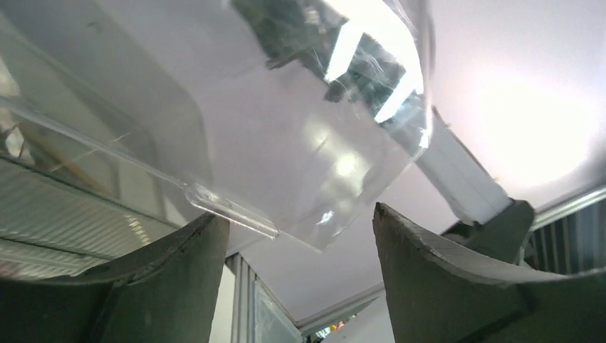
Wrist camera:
- Quick one: depth of the spot at (442, 135)?
- From the lens, the spot at (442, 135) is about 38.0 cm away.
- What depth would a depth sensor at the camera report for the spot at (562, 118)?
- From the look of it, the spot at (562, 118) is 65.5 cm from the camera.
- farther from camera: the spot at (118, 266) or the spot at (449, 86)?
- Of the spot at (118, 266) and the spot at (449, 86), the one with the larger depth is the spot at (449, 86).
- Find the distance between the spot at (294, 329) and the camera.
- The depth of the spot at (294, 329) is 76.0 cm.
- Estimate the camera's range to the spot at (486, 20).
- The camera sees the spot at (486, 20) at a depth of 52.8 cm.
- How long would a straight line from the spot at (294, 329) to the spot at (486, 20) be?
- The segment joining the spot at (294, 329) and the spot at (486, 20) has a length of 77.3 cm.
- distance from camera to the spot at (482, 84)?
- The depth at the spot at (482, 84) is 58.5 cm.
- Tell me how far it is between the spot at (482, 84) and the spot at (449, 86).
- The vector from the spot at (482, 84) to the spot at (449, 86) has a length of 6.8 cm.
